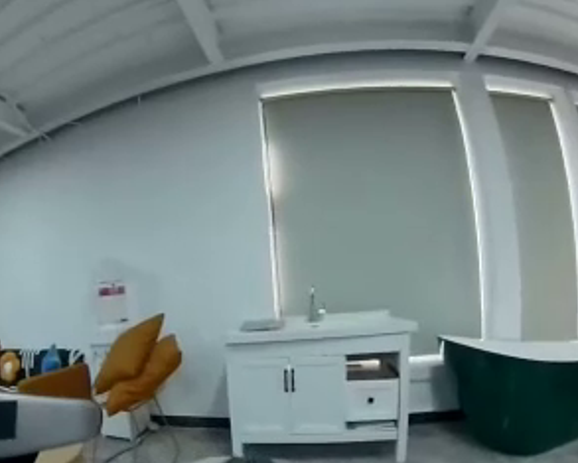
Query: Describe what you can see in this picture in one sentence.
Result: A pale-walled room with covered windows holds a white sink cabinet, a dark green bathtub and some orange-brown cushions.
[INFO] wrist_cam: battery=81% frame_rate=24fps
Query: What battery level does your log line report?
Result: 81%
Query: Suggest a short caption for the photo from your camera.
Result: Room with vanity and bathtub
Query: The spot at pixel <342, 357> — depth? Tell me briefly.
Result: About 4 feet.
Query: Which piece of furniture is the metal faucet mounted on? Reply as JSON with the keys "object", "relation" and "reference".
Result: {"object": "metal faucet", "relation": "on", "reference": "white cabinet"}
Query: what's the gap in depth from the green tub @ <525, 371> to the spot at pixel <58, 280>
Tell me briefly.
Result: Around 3 feet deeper.
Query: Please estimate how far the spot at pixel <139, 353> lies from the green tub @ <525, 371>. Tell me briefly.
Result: ~6 feet
